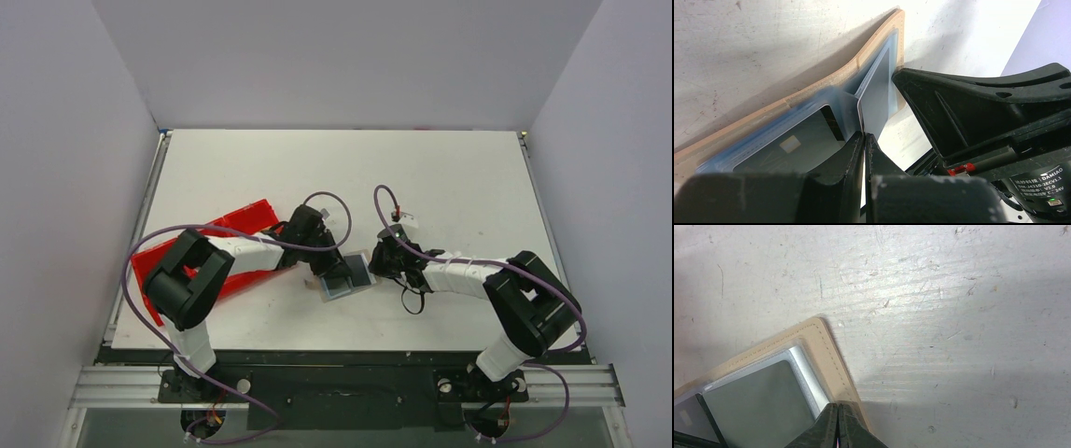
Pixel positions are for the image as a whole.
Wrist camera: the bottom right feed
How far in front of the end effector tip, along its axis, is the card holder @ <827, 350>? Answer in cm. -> 2.3 cm
